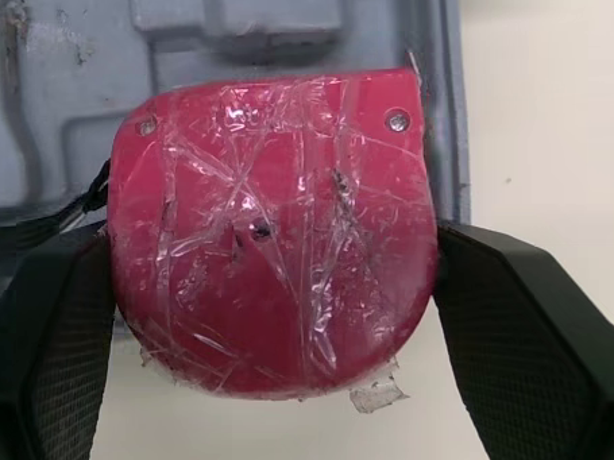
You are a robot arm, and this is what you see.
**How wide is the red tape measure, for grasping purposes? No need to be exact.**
0.06 meters.

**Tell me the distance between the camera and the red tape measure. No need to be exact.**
0.09 meters.

